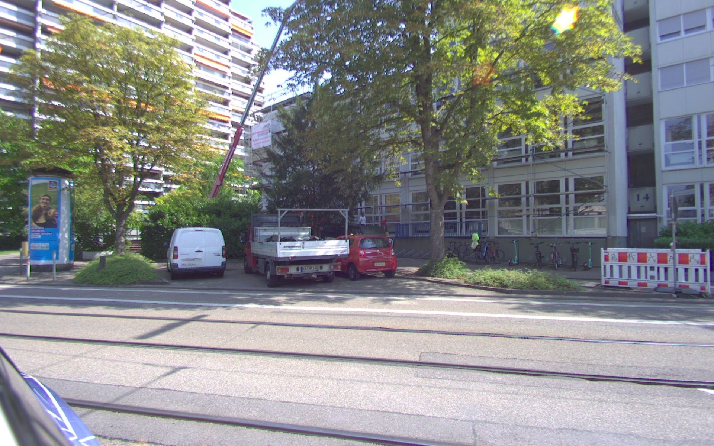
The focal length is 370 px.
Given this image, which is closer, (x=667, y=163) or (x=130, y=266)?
(x=130, y=266)

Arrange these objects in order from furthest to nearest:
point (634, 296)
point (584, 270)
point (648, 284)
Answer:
point (584, 270) > point (648, 284) > point (634, 296)

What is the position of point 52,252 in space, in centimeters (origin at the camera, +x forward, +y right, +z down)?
(1533, -1233, 123)

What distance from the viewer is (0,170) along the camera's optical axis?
3011 cm

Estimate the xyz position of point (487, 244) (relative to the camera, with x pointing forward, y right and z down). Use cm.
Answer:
(1718, 631, 101)

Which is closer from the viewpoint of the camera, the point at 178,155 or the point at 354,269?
the point at 354,269

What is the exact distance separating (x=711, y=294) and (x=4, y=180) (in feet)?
138

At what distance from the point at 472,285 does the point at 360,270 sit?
11.2 ft

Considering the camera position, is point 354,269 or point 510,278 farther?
point 354,269

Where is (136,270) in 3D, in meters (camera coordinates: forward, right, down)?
(11.94, -6.93, 1.53)

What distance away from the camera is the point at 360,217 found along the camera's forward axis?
24631 millimetres

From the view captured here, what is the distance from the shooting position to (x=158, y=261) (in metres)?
19.4

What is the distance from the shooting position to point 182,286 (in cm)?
1094

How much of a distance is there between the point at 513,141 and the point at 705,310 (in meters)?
18.1

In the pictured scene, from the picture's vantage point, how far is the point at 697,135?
82.5ft

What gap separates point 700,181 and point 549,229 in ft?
31.4

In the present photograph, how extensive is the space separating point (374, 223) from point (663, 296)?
17363 millimetres

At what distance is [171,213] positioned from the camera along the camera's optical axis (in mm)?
20807

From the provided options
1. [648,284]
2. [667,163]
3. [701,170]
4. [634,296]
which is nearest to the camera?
[634,296]

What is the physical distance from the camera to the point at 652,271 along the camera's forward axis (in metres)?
14.3

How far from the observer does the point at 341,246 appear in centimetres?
1045

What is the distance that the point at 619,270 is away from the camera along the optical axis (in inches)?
592

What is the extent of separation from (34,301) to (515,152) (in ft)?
67.5
